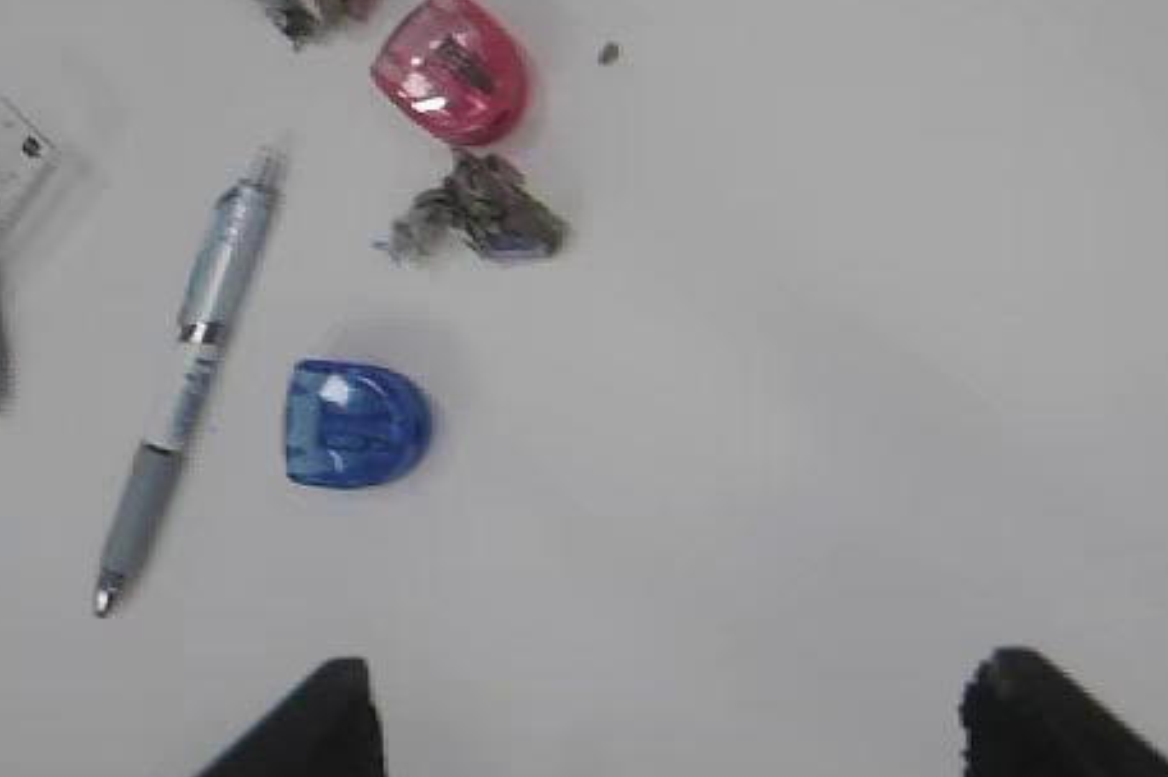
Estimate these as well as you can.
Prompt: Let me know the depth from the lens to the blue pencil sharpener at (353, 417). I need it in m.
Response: Roughly 0.360 m.

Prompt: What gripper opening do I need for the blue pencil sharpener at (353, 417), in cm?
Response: It's about 4.1 cm across.

